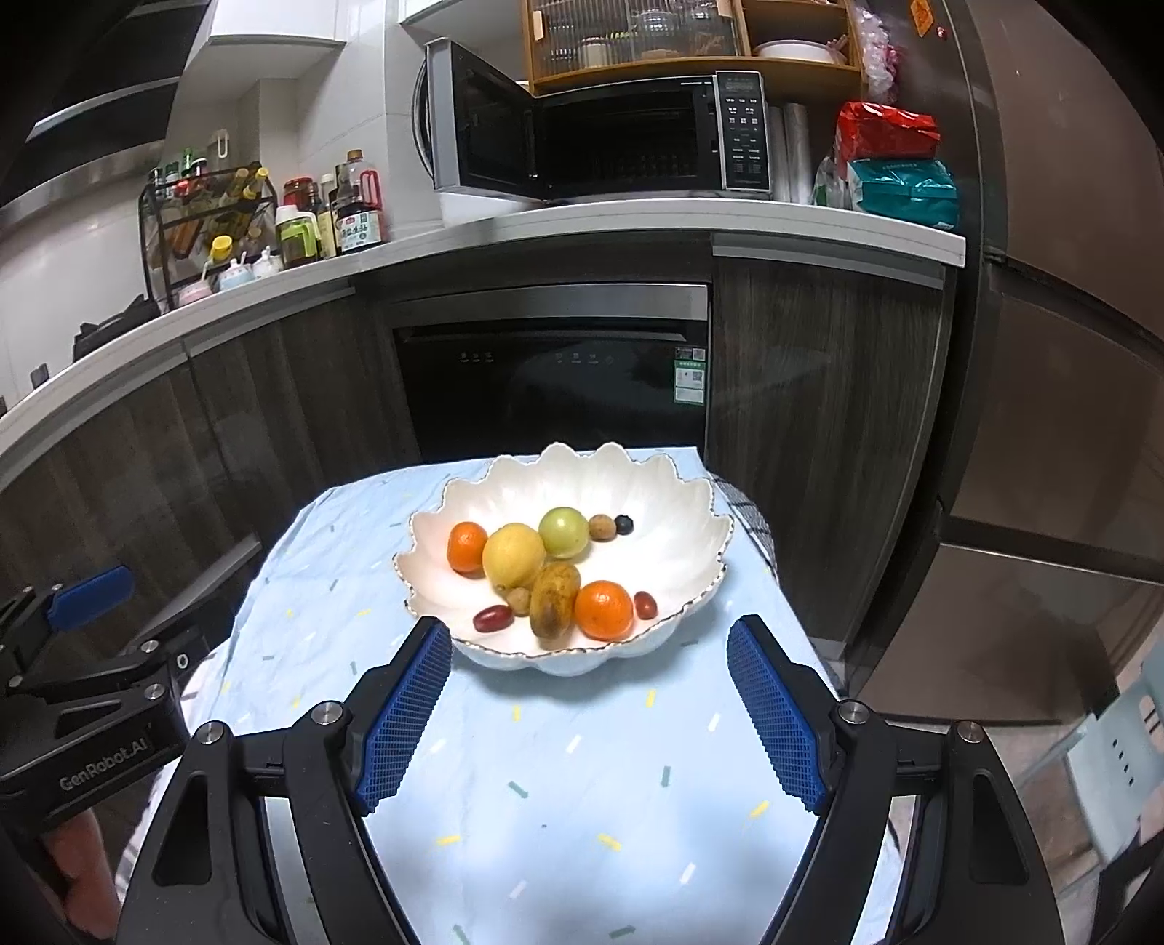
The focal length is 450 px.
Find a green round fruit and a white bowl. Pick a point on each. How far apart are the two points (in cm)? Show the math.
Green round fruit: at (564, 529), depth ≈ 39.9 cm
White bowl: at (673, 552), depth ≈ 40.3 cm
Gap across the image ≈ 10.2 cm
Depth gap = 40.3 - 39.9 = 0.4 cm
Total distance = √(gap across the image² + depth gap²) = √(10.2² + 0.4²) = 10.2 cm
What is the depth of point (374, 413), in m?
0.814
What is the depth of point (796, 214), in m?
0.394
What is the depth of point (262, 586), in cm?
39.7
